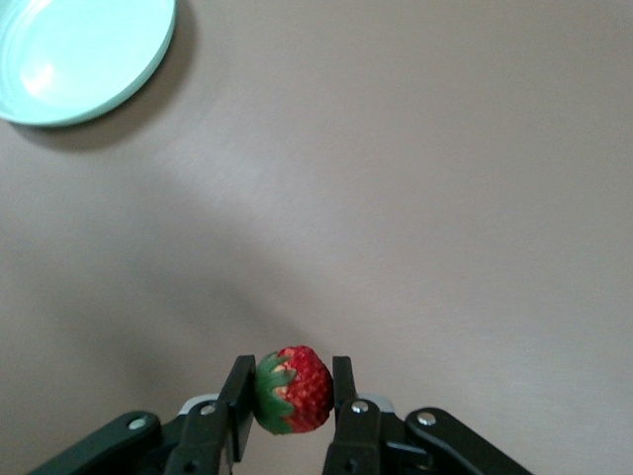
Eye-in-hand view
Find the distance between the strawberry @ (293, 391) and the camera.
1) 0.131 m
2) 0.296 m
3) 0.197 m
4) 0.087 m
1
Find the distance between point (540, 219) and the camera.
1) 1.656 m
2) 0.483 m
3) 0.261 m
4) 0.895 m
3
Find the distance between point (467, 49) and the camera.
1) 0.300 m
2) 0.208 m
1
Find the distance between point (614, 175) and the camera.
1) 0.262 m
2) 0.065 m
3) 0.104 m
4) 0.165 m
1
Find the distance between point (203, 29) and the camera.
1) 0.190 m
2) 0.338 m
2
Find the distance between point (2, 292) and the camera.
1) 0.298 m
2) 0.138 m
1
